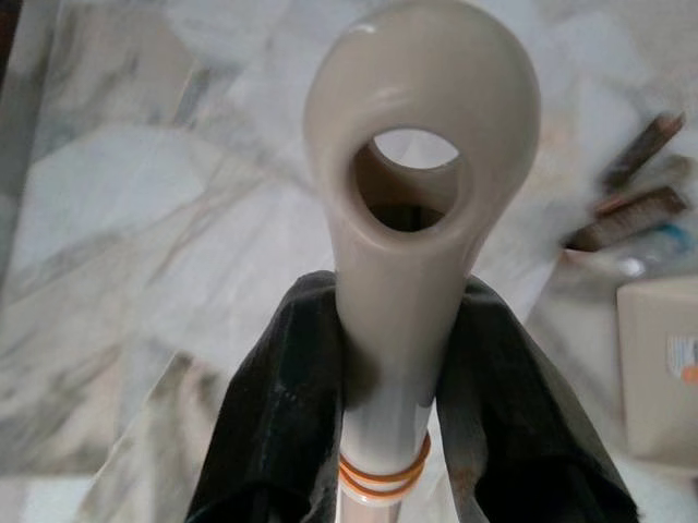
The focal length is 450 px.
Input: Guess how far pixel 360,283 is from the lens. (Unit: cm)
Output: 6.7 centimetres
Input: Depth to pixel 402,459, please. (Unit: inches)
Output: 3.9 inches
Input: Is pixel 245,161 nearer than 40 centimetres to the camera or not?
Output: nope
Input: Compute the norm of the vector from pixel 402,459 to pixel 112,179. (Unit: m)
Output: 0.999 metres
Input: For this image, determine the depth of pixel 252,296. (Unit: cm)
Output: 79.6 centimetres
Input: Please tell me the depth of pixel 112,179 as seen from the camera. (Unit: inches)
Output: 36.5 inches
